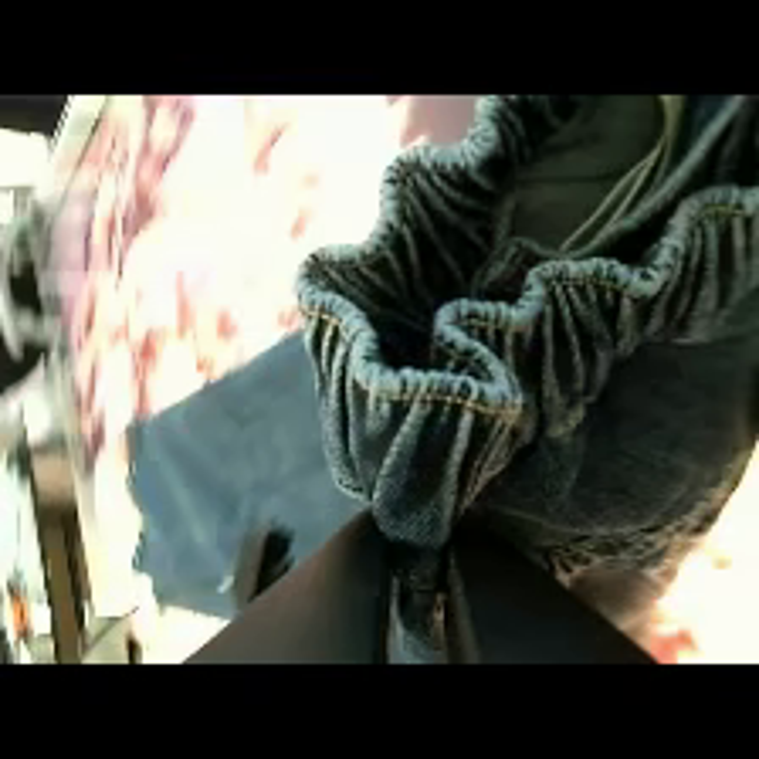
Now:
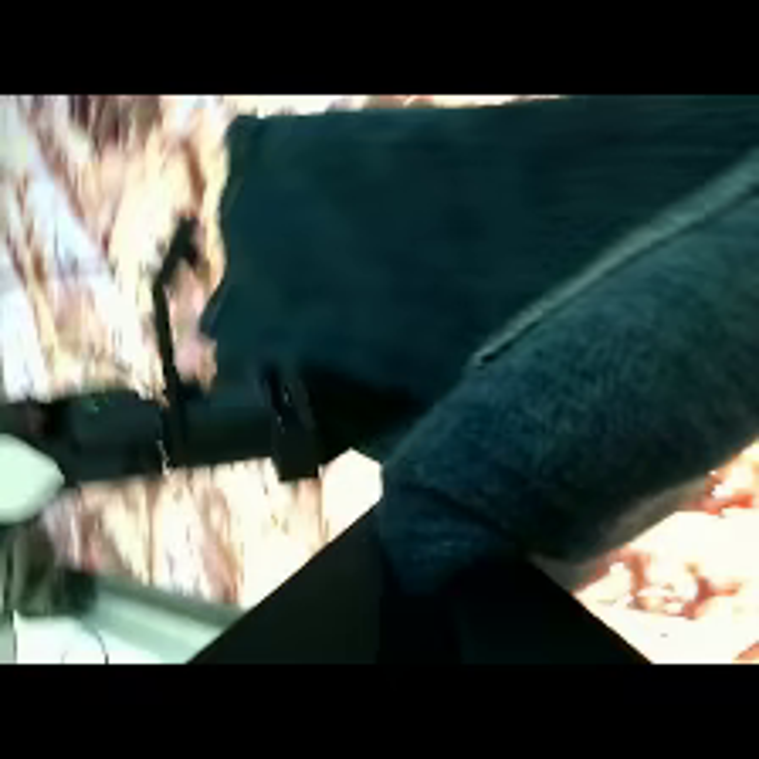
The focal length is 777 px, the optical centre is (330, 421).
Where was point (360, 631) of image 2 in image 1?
on the gripper
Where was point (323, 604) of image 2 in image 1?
on the gripper
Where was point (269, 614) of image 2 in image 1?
on the gripper
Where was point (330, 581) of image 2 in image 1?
on the gripper
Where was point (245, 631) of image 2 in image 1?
on the gripper
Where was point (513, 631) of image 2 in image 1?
on the gripper
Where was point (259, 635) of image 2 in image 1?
on the gripper
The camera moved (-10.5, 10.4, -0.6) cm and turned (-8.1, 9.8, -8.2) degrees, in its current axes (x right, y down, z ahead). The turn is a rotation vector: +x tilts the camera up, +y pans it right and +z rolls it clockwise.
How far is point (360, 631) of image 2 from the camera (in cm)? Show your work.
Same point in image 1: it moves with the camera, so can't triangulate
Depth ≈ 10.5 cm
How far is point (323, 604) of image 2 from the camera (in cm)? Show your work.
Same point in image 1: it moves with the camera, so can't triangulate
Depth ≈ 11.2 cm
